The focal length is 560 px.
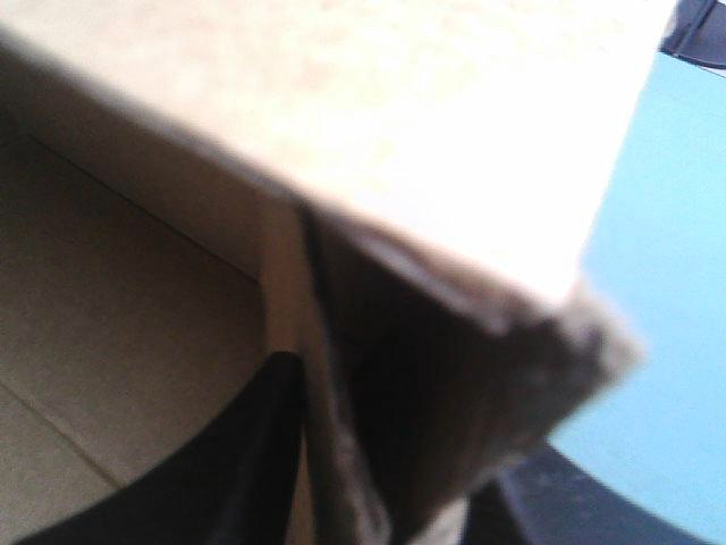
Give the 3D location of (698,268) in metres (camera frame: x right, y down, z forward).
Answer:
(0.182, 0.012, 0.306)

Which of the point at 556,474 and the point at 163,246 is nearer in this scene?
the point at 556,474

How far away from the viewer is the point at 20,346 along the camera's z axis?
25.0cm

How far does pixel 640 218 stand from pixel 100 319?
29.3 centimetres

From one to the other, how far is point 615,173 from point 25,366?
331mm

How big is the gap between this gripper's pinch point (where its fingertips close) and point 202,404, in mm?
141

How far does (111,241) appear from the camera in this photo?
286mm

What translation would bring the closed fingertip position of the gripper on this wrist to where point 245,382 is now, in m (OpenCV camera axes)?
(-0.053, 0.028, 0.125)

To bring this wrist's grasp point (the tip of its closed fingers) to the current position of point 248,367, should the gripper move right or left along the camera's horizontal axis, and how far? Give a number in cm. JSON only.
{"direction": "left", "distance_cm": 5.2}

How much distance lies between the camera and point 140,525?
0.200 feet

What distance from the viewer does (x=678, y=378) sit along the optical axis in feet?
0.87

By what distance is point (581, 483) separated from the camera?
0.243ft

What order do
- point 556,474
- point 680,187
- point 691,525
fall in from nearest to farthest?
point 556,474 → point 691,525 → point 680,187

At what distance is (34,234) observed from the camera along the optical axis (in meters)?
0.28

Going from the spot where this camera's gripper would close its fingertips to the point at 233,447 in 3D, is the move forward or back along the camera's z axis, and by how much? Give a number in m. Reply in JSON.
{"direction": "back", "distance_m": 0.041}

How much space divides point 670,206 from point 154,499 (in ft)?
1.12

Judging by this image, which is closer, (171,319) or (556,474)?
(556,474)

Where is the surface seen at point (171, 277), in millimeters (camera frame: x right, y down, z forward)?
(-93, 15, 276)

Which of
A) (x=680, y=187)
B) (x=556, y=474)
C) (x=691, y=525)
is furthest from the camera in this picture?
(x=680, y=187)

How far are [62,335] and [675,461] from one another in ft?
0.90

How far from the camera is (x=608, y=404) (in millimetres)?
254

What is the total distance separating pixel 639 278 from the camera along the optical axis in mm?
298

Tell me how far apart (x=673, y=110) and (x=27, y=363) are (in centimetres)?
41.4

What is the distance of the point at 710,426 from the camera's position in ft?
0.83

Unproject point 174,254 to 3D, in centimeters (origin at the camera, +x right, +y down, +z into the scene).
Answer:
(-9.5, 0.4, 28.4)

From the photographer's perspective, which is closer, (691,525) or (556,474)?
(556,474)

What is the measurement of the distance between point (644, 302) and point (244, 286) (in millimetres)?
204
